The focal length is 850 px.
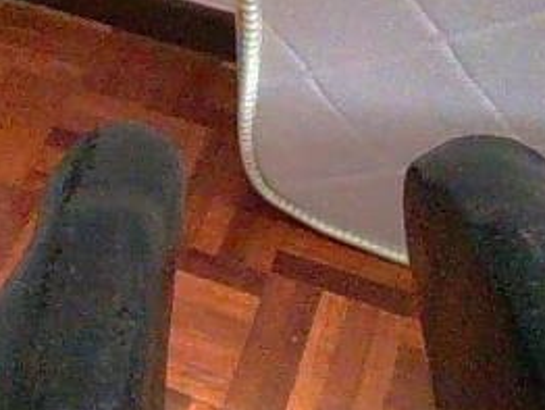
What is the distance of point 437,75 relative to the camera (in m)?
0.521

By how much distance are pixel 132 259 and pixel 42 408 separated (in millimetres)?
16

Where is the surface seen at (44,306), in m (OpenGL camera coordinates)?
(-0.017, -0.008, -0.065)

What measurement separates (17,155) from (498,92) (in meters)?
0.467

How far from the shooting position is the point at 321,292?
742mm

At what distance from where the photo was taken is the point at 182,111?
0.820 metres

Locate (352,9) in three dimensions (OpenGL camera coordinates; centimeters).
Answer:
(4.7, 11.6, -49.6)

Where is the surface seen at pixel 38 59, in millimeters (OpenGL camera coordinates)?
(-235, 147, -841)

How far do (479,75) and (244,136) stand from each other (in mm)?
219

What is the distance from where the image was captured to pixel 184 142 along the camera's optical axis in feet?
2.637

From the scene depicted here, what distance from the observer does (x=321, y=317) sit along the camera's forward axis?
2.403ft

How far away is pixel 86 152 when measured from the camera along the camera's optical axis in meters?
0.092

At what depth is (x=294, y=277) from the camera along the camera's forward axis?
74.6 centimetres

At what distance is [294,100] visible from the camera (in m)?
0.603

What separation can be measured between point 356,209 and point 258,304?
0.385 ft

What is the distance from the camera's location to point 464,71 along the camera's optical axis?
50.8 cm

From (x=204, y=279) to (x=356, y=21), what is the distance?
1.030 ft
